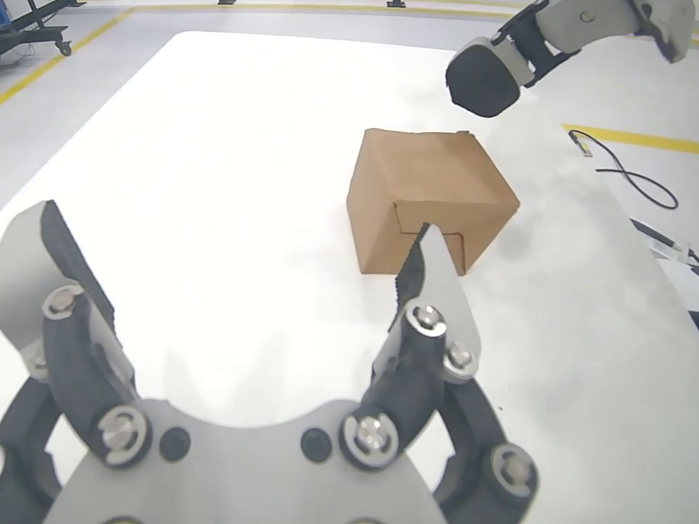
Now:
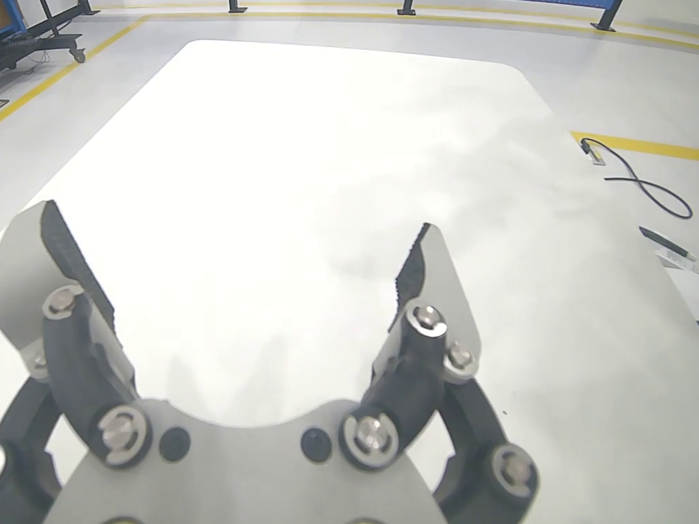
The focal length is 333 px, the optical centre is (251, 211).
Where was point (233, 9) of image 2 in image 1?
[222, 0]
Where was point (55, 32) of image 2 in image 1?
[40, 24]
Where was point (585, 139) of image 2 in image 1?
[573, 131]
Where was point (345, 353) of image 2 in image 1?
[342, 352]
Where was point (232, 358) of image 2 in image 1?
[228, 359]
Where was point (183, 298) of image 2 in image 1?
[177, 299]
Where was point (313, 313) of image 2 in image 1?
[309, 312]
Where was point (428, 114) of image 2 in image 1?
[421, 108]
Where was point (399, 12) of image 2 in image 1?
[389, 4]
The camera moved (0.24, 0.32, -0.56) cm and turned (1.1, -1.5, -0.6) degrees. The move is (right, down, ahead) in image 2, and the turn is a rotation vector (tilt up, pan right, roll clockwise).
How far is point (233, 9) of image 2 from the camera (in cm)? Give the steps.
Same point in image 1: (222, 0)
Lens distortion: small
Without the rotation = (222, 0) rotated by (-1.1, 1.5, 0.6) degrees = (233, 9)
Shift in x = 233 - 233 = 0 px, too small to triangulate
Depth by eye ~ 287.6 cm
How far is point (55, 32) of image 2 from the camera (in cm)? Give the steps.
Same point in image 1: (40, 24)
Lens distortion: too large to triangulate
Depth by eye ~ 269.7 cm
